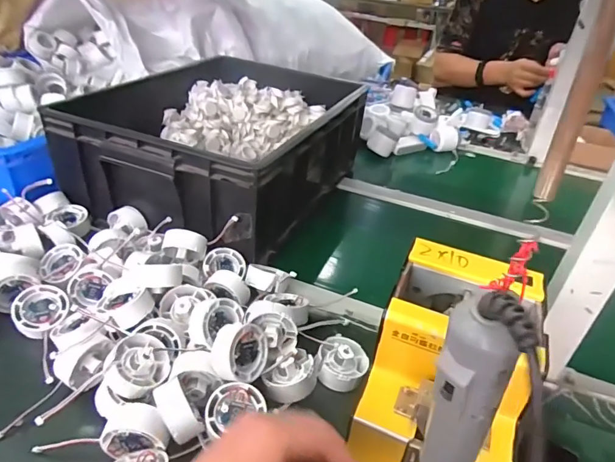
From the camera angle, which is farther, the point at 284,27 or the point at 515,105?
the point at 515,105

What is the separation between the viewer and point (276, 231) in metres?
0.650

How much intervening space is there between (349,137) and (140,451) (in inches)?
25.68

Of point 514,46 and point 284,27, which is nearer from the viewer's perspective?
point 284,27

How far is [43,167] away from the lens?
656 millimetres

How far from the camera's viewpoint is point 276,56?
1.034 metres

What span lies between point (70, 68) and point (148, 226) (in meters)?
0.567

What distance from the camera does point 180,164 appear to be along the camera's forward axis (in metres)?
0.549

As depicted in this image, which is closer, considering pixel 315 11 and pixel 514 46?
pixel 315 11

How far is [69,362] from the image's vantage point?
421 mm

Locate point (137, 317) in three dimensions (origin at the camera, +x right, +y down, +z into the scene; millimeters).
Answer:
(-176, 90, 460)

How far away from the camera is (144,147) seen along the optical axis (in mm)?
561

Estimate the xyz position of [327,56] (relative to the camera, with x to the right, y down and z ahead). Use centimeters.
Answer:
(5.1, -43.7, 111.0)

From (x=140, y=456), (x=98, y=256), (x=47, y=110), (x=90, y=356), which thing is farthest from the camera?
(x=47, y=110)

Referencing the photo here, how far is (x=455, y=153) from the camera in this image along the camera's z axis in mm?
1034

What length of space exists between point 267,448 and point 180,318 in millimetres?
251

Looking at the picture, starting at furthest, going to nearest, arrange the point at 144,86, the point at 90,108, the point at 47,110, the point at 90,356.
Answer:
the point at 144,86 > the point at 90,108 > the point at 47,110 > the point at 90,356

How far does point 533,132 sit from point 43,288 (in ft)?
3.424

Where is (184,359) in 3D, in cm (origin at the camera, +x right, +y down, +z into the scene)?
(-12.3, 12.8, 44.2)

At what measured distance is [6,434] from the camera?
39.8 cm

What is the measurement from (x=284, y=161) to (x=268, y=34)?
57.3cm

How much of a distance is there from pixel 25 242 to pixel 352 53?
2.863 ft

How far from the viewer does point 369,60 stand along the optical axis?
115.9 centimetres
